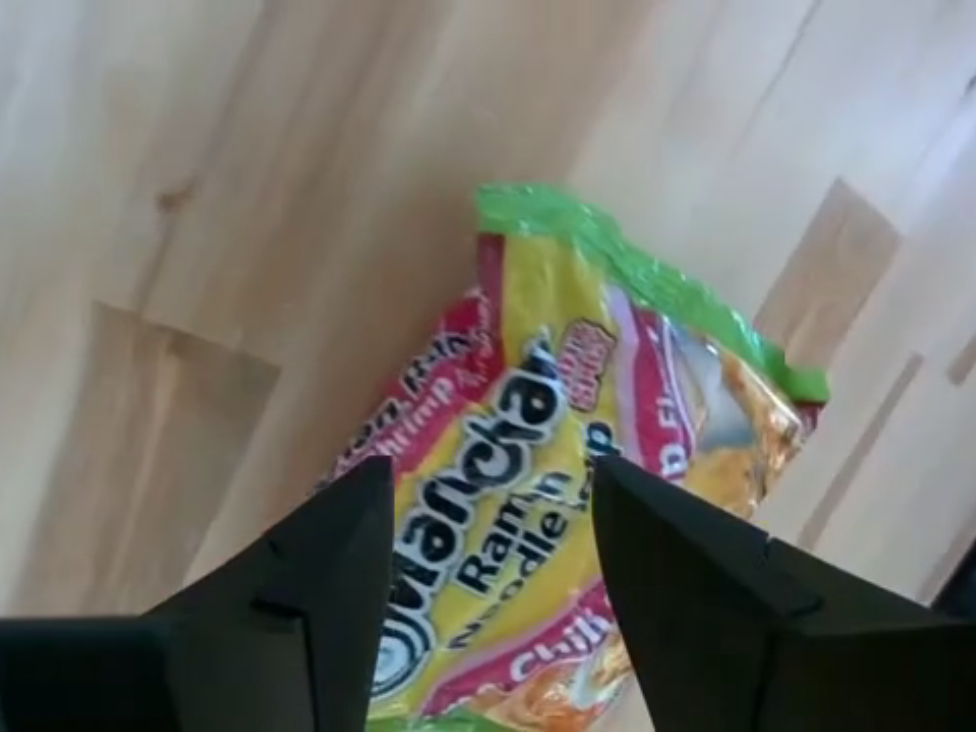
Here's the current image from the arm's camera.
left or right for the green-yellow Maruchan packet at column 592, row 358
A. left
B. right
B
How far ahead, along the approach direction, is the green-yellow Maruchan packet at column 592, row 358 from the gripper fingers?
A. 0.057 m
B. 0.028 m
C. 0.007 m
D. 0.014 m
B
